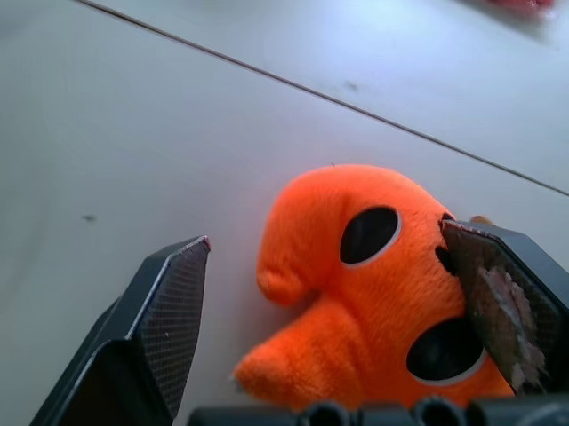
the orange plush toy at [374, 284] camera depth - 101 millimetres
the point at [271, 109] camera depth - 169 millimetres
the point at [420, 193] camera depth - 115 millimetres
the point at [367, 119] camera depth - 184 millimetres
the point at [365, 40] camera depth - 219 millimetres
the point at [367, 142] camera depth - 175 millimetres
